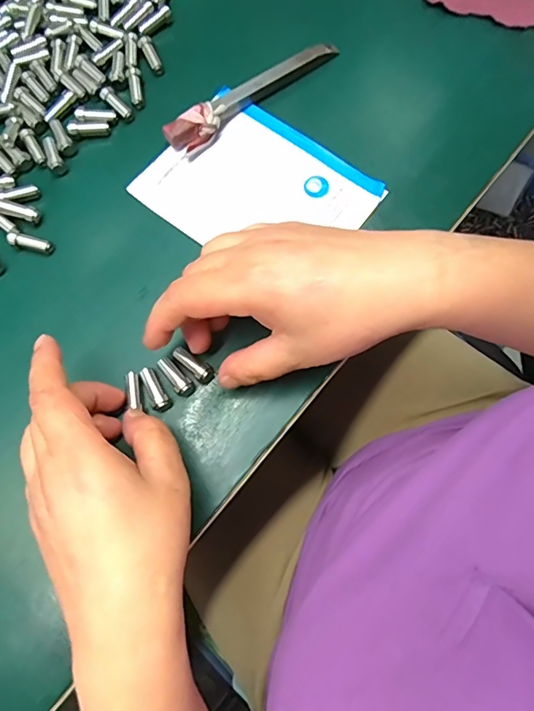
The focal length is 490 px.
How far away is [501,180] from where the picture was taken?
1.09 meters

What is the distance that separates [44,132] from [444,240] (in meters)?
0.28

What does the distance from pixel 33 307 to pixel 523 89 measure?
0.39 metres

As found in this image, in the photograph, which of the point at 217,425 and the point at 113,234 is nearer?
the point at 217,425

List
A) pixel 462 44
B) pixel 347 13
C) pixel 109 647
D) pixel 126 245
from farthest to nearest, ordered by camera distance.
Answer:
pixel 347 13 → pixel 462 44 → pixel 126 245 → pixel 109 647

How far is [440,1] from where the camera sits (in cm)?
36.0

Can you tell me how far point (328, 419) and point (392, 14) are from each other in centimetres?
34.6

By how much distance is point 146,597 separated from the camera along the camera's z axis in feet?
0.67

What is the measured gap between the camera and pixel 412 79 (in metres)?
0.41

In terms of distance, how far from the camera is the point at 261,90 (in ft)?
1.11

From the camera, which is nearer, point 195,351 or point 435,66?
point 195,351

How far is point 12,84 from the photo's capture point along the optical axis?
0.35 m

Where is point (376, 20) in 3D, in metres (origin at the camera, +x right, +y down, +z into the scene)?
(0.088, -0.271, 0.395)

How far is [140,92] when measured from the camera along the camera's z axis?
1.138 ft

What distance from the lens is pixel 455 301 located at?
0.761 ft

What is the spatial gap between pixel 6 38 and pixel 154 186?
170mm

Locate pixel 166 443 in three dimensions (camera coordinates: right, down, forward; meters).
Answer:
(-0.051, 0.045, 0.249)

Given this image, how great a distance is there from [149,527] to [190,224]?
196mm

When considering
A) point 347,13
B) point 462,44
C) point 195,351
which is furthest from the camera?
point 347,13

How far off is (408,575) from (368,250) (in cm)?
14.8

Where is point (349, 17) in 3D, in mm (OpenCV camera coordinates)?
(68, -283, 406)

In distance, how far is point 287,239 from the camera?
23.4cm

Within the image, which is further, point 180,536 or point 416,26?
point 416,26
